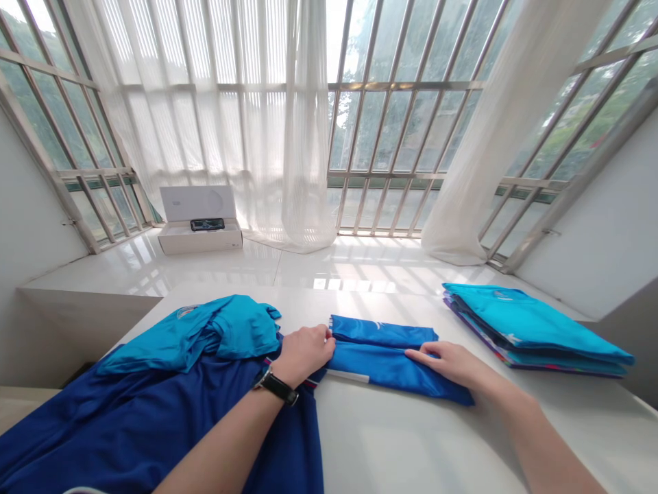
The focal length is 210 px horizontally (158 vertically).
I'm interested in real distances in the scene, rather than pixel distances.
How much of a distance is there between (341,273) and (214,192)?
81.9 cm

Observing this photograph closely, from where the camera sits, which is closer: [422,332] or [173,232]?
[422,332]

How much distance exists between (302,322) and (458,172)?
1338 mm

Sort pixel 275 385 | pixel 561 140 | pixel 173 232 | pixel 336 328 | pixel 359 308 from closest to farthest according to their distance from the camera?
1. pixel 275 385
2. pixel 336 328
3. pixel 359 308
4. pixel 561 140
5. pixel 173 232

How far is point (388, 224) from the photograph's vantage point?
4.155ft

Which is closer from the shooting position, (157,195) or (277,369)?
(277,369)

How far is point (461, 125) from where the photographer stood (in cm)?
96.6

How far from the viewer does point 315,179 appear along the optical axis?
3.227ft

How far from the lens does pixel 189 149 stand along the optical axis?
2.916ft

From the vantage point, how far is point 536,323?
475 millimetres

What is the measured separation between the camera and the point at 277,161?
94.1 cm

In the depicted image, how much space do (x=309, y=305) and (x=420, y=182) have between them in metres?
1.15

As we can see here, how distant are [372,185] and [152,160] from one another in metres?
1.10

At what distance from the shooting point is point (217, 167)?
0.95m

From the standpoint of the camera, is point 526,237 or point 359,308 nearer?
point 359,308

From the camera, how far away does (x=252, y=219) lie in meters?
1.13

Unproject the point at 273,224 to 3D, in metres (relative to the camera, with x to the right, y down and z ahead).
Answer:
(-0.295, -0.160, 1.081)

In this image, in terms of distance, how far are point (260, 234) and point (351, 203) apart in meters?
0.54

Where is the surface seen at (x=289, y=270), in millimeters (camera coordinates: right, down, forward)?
(-249, 191, 1298)

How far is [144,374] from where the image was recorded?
285 millimetres

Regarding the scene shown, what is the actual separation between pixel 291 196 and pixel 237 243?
0.39 meters

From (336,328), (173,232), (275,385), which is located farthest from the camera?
(173,232)

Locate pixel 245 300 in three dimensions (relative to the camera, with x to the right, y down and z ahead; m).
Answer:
(-0.198, 0.166, 0.474)
